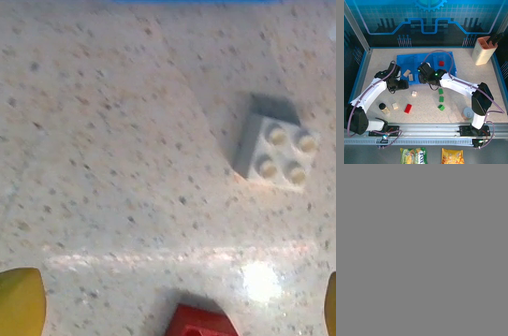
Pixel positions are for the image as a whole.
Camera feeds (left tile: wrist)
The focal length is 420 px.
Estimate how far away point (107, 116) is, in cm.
19.9
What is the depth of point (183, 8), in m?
0.20
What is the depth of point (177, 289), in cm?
22.5
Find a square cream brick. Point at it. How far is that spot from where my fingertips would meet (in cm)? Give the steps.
Where the fingertips would meet: pixel (183, 292), depth ≈ 9.3 cm
Square cream brick: pixel (277, 154), depth ≈ 20.0 cm
Ahead = object depth - fingertip depth = 20.0 - 9.3 = 10.7 cm
Right of the fingertips ≈ 4.6 cm
Down from the fingertips ≈ -2.7 cm
Total distance = √(ahead² + right² + down²) = √(10.7² + 4.6² + (-2.7)²) = 12.0 cm
